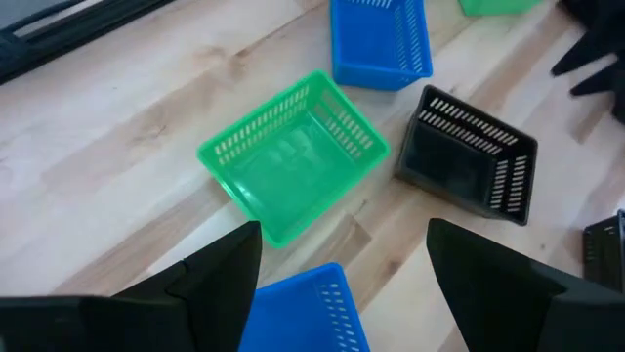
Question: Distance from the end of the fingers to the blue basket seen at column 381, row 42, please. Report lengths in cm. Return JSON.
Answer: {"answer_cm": 38.7}

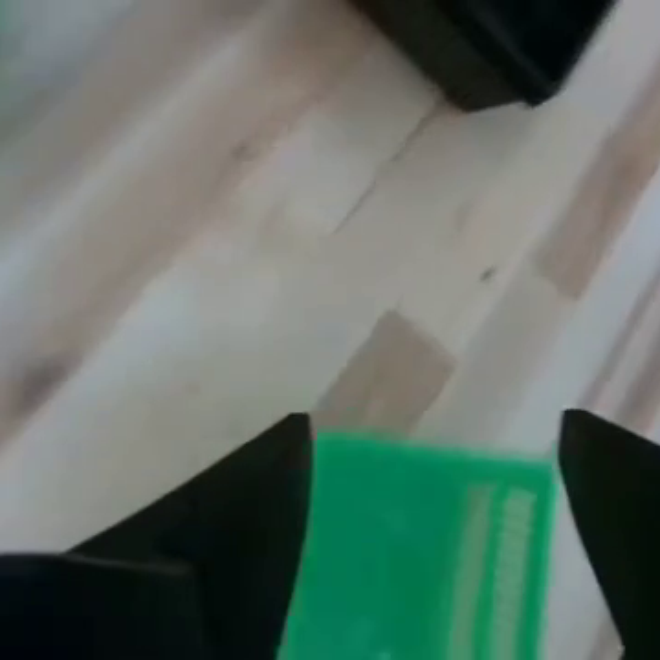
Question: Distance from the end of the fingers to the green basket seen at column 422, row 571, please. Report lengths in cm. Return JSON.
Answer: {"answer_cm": 20.2}

